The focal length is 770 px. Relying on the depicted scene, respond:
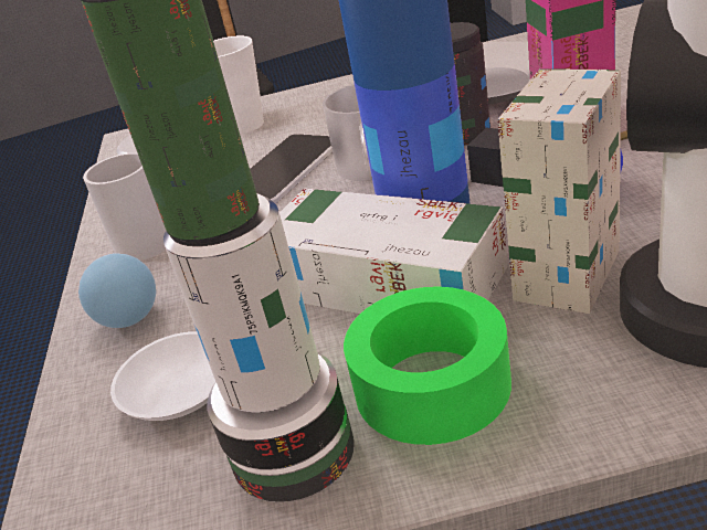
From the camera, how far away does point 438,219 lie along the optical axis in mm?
638

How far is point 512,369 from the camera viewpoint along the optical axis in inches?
22.23

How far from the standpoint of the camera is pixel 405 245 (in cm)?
61.4

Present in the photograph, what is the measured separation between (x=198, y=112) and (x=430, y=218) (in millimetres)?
309

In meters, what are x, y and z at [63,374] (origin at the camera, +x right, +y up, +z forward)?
(-0.248, -0.094, 0.657)

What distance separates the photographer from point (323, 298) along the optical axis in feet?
2.173

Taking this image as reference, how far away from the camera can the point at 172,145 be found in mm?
372

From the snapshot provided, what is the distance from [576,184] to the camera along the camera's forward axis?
541mm

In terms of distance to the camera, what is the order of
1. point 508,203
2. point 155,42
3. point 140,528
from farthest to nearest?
1. point 508,203
2. point 140,528
3. point 155,42

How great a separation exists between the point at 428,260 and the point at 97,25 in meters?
0.317

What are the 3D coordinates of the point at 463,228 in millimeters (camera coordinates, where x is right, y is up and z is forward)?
(88, 30, 620)

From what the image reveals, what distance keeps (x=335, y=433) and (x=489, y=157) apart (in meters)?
0.387

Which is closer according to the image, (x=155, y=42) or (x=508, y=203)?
(x=155, y=42)

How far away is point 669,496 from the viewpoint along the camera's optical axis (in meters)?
1.422

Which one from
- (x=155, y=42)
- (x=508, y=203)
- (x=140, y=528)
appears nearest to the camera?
(x=155, y=42)

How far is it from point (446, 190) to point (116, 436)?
0.347m

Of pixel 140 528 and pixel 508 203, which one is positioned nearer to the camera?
pixel 140 528

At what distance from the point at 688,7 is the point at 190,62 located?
0.274 meters

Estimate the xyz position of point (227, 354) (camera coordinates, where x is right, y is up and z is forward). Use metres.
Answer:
(-0.073, -0.052, 0.443)

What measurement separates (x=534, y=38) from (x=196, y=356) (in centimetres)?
48.3

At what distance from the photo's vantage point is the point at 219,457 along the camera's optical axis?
21.41 inches

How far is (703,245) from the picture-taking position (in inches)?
19.96
